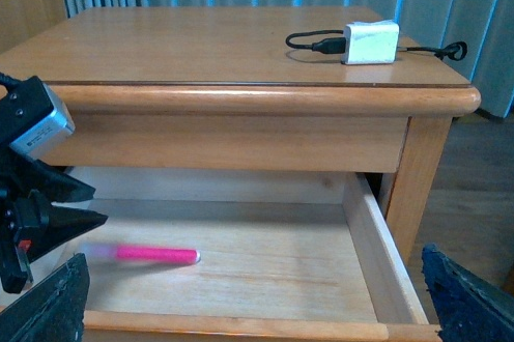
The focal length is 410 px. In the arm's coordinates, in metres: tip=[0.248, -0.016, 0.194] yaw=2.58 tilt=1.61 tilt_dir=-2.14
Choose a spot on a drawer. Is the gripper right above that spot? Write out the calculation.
Drawer: pixel (203, 328)
Going straight down, the gripper lands: below the image
Gap right in the image ≈ -0.021 m
Gap up in the image ≈ 0.101 m
Image right, in the arm's axes = (cos(yaw), sin(yaw)) = (cos(2.58), sin(2.58)) = (-0.846, 0.533)
Image up, in the arm's axes = (-sin(yaw), cos(yaw)) = (-0.533, -0.846)
Move = gap right × image right + gap up × image up = -0.021 × (-0.846, 0.533) + 0.101 × (-0.533, -0.846) = (-0.036, -0.097) m
Goal = tip + move = (0.248, -0.016) + (-0.036, -0.097) = (0.212, -0.113) m
Distance to move = √((-0.036)² + (-0.097)²) = 0.103 m
Lined up (within 0.02 m)? 0.103 ≥ 0.02, so no
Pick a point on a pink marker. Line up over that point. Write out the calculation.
Pink marker: pixel (97, 250)
Going straight down, the gripper lands: below the image
Gap right in the image ≈ -0.152 m
Gap up in the image ≈ 0.293 m
Image right, in the arm's axes = (cos(yaw), sin(yaw)) = (cos(2.58), sin(2.58)) = (-0.846, 0.533)
Image up, in the arm's axes = (-sin(yaw), cos(yaw)) = (-0.533, -0.846)
Move = gap right × image right + gap up × image up = -0.152 × (-0.846, 0.533) + 0.293 × (-0.533, -0.846) = (-0.028, -0.329) m
Goal = tip + move = (0.248, -0.016) + (-0.028, -0.329) = (0.220, -0.345) m
Distance to move = √((-0.028)² + (-0.329)²) = 0.330 m
Lined up to begin with (within 0.02 m)? 0.330 ≥ 0.02, so no
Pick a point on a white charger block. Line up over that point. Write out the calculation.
White charger block: pixel (372, 41)
Going straight down, the gripper lands: below the image
Gap right in the image ≈ 0.136 m
Gap up in the image ≈ 0.319 m
Image right, in the arm's axes = (cos(yaw), sin(yaw)) = (cos(2.58), sin(2.58)) = (-0.846, 0.533)
Image up, in the arm's axes = (-sin(yaw), cos(yaw)) = (-0.533, -0.846)
Move = gap right × image right + gap up × image up = 0.136 × (-0.846, 0.533) + 0.319 × (-0.533, -0.846) = (-0.285, -0.197) m
Goal = tip + move = (0.248, -0.016) + (-0.285, -0.197) = (-0.037, -0.213) m
Distance to move = √((-0.285)² + (-0.197)²) = 0.346 m
Lined up to begin with (within 0.02 m)? 0.346 ≥ 0.02, so no
